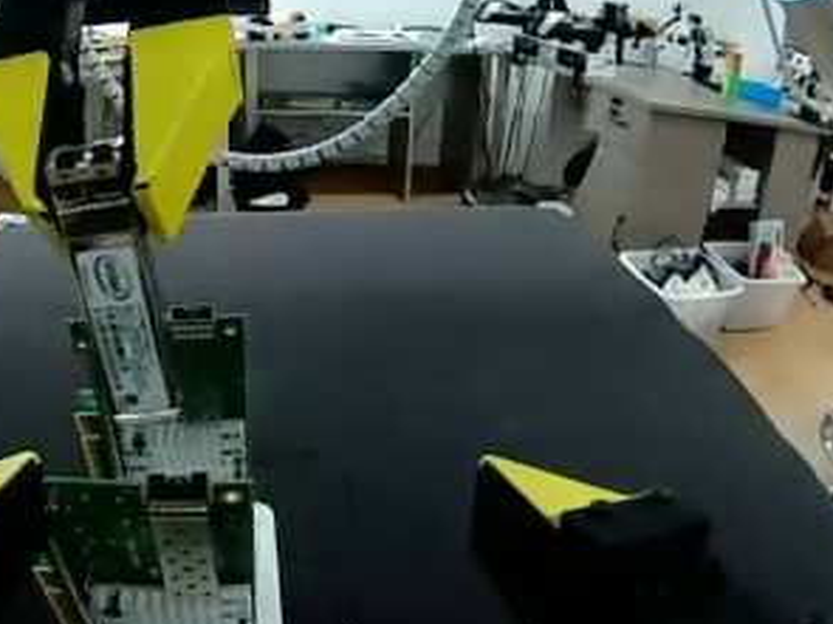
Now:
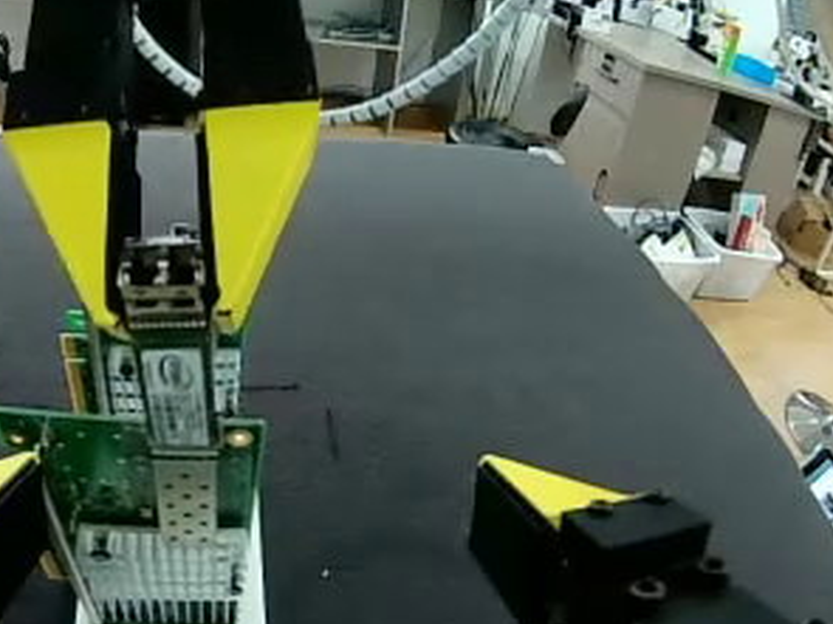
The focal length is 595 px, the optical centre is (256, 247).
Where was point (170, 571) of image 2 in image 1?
out of view
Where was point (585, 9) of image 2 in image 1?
[589, 56]
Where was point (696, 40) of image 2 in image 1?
[700, 73]
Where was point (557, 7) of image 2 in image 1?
[561, 56]
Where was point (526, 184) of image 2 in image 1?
[531, 230]
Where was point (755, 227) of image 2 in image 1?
[775, 252]
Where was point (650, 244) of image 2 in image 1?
[672, 283]
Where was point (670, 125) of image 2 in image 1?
[682, 161]
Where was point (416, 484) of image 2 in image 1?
[433, 537]
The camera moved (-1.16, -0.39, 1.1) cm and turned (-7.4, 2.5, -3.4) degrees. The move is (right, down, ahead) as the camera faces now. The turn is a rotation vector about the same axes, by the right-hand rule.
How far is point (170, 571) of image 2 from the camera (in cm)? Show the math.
Same point in image 1: out of view, so can't triangulate
Estimated depth ≈ 16.2 cm
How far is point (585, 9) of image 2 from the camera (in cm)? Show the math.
Same point in image 1: (589, 56)
Lens distortion: too large to triangulate
Estimated depth ≈ 175.9 cm
